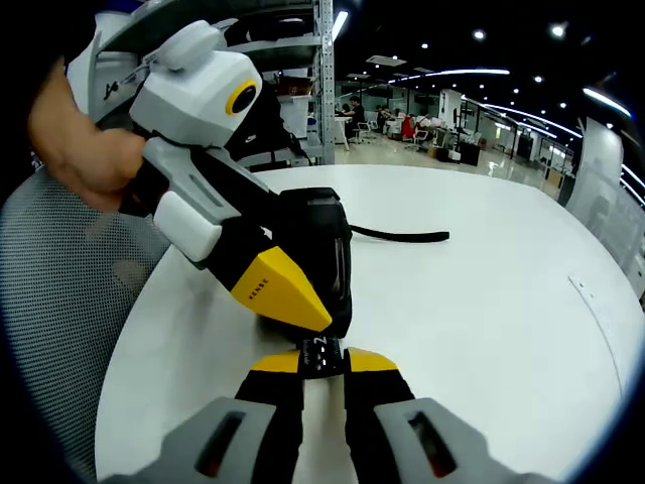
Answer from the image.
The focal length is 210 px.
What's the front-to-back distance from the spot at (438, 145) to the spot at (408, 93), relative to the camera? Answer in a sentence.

That's about 75.8 cm.

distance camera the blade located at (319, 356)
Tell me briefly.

Somewhere near 11.5 cm.

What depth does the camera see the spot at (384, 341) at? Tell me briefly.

Roughly 13.8 cm.

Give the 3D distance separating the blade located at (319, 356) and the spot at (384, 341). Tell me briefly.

Around 5.0 cm, point to point.

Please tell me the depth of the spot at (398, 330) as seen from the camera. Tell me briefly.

About 14.5 cm from the camera.

